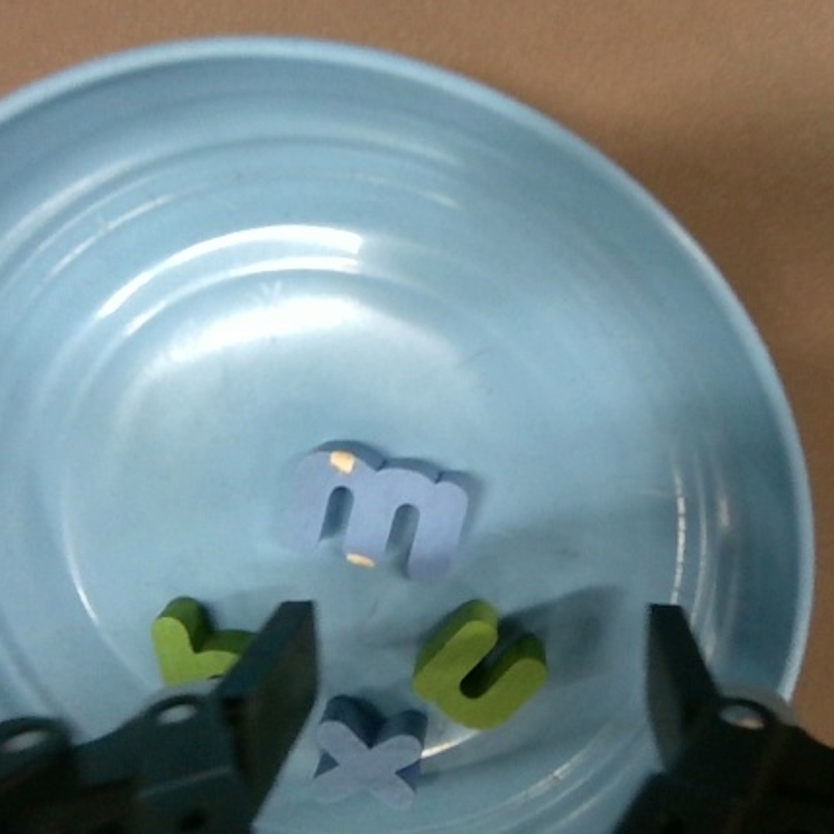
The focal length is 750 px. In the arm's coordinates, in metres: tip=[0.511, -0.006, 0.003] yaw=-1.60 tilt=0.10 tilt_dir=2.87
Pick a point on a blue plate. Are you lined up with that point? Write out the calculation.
Blue plate: at (200, 262)
Spot straight below the gripper: (479, 661)
Error right in the image ≈ -0.055 m
Error up in the image ≈ 0.087 m
Image right, in the arm's axes = (cos(yaw), sin(yaw)) = (cos(-1.60), sin(-1.60)) = (-0.029, -1.000)
Image up, in the arm's axes = (-sin(yaw), cos(yaw)) = (1.000, -0.029)
Move = error right × image right + error up × image up = -0.055 × (-0.029, -1.000) + 0.087 × (1.000, -0.029) = (0.089, 0.052) m
Target = tip + move = (0.511, -0.006) + (0.089, 0.052) = (0.600, 0.046) m
Distance to move = √(0.089² + 0.052²) = 0.103 m
Lined up (within 0.02 m)? 0.103 ≥ 0.02, so no
